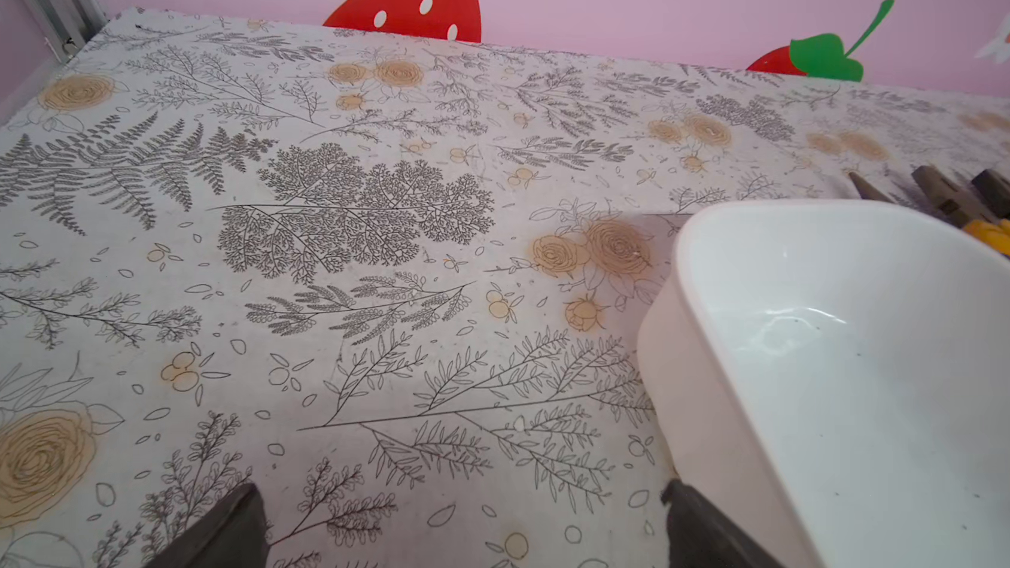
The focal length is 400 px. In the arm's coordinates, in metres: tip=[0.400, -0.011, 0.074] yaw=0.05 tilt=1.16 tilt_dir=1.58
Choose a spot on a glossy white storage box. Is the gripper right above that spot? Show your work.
Glossy white storage box: at (851, 348)
Spot straight below the gripper: (461, 541)
Error right in the picture ~ 0.199 m
Error up in the picture ~ 0.080 m
Picture right, in the arm's axes = (cos(yaw), sin(yaw)) = (cos(0.05), sin(0.05)) = (0.999, 0.050)
Picture up, in the arm's axes = (-sin(yaw), cos(yaw)) = (-0.050, 0.999)
Move = error right * picture right + error up * picture up = 0.199 * (0.999, 0.050) + 0.080 * (-0.050, 0.999) = (0.195, 0.090) m
Target = tip + move = (0.400, -0.011) + (0.195, 0.090) = (0.595, 0.079) m
Length of the move = sqrt(0.195**2 + 0.090**2) = 0.215 m
Lined up (within 0.02 m)? 0.215 >= 0.02, so no
